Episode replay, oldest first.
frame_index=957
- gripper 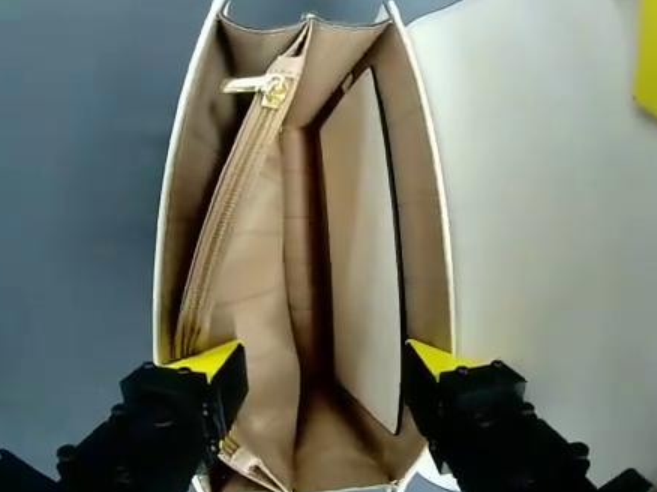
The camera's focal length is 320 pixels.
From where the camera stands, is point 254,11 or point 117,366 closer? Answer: point 117,366
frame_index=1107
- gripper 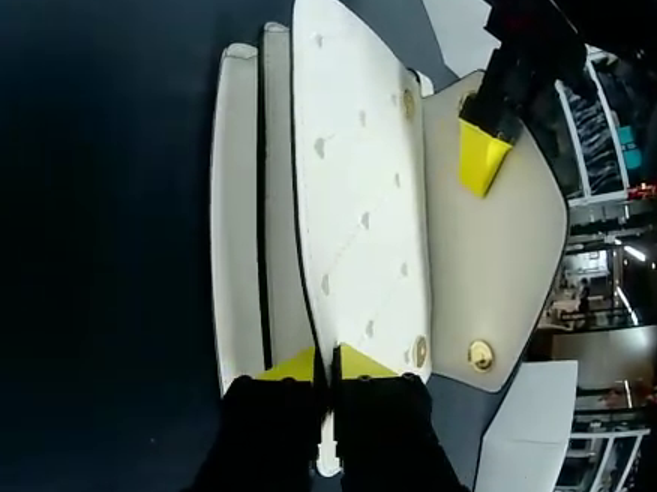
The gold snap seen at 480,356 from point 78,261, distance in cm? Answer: 20.9 centimetres
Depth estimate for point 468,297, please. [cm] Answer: 17.5 centimetres
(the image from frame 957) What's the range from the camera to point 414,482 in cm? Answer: 28.7 centimetres
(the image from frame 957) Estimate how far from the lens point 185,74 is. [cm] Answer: 17.0 centimetres
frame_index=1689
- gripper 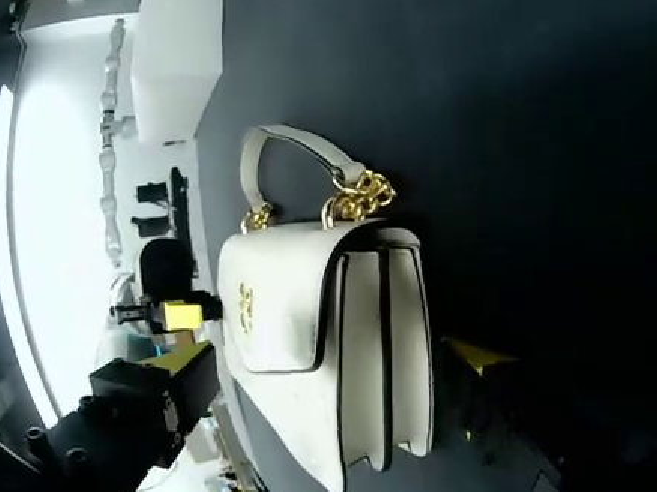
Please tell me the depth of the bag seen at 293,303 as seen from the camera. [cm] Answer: 13.2 centimetres
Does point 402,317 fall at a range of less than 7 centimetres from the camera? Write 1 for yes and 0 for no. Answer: 0
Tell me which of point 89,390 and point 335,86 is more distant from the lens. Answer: point 89,390
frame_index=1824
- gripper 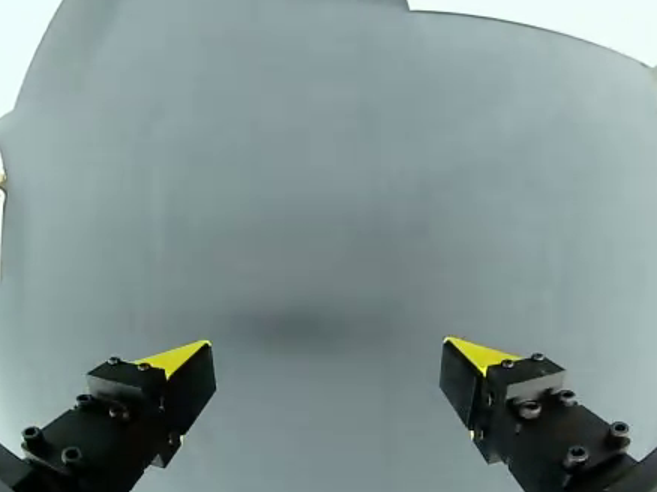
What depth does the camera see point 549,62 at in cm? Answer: 21.3 centimetres
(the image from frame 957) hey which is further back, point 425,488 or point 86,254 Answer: point 425,488
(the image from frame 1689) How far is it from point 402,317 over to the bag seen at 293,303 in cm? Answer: 4.6 centimetres
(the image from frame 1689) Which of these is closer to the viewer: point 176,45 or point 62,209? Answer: point 176,45
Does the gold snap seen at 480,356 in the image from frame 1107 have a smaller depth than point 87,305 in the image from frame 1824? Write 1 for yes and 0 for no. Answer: 1
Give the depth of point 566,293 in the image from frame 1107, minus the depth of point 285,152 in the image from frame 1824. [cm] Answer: 297.7 centimetres
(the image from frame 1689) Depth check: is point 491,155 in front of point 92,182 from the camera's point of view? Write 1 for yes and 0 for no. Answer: 1
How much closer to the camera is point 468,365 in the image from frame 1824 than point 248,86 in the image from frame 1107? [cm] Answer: 6.3 centimetres
